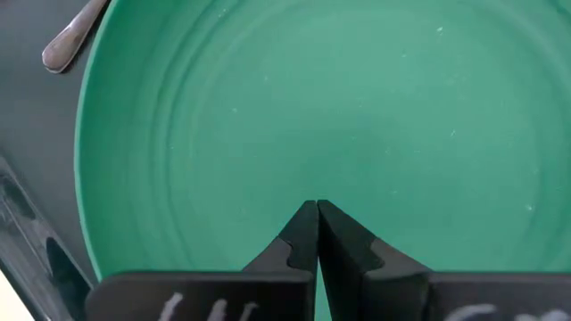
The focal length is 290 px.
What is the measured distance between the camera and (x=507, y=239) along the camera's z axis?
13.0 centimetres

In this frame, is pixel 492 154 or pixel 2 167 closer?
pixel 492 154

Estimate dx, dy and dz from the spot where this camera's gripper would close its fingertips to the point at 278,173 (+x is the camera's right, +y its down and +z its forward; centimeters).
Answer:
(-1.4, -1.3, 3.3)

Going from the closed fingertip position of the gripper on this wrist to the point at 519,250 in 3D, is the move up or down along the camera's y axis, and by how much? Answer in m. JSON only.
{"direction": "down", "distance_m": 0.021}

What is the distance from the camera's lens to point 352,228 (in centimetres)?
7.9

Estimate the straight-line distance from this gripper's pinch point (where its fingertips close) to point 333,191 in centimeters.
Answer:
3.2

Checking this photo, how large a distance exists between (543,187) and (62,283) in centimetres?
25.6

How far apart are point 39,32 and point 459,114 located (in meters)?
0.23

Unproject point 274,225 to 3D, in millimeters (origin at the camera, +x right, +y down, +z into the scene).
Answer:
(-6, 32, 144)

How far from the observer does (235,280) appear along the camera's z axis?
3.5 cm

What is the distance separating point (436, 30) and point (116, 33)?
0.14m

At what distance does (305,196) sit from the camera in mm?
140

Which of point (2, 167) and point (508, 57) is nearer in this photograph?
point (508, 57)

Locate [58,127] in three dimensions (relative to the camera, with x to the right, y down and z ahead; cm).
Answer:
(-13.3, -2.0, 16.7)

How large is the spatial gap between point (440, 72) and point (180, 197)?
138 mm

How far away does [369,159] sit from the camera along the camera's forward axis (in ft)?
0.45

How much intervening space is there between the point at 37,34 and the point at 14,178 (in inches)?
3.45

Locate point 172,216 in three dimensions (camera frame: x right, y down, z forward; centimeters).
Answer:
(-5.9, 2.8, 14.9)

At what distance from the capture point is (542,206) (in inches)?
4.94

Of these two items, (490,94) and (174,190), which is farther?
(174,190)

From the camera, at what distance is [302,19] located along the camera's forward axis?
5.33 inches

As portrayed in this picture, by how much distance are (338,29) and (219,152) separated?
0.08 metres

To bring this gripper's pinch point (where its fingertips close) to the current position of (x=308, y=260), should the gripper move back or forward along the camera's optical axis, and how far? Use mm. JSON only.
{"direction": "back", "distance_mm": 47}

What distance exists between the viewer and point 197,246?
0.490 feet

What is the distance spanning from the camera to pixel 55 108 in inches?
6.55
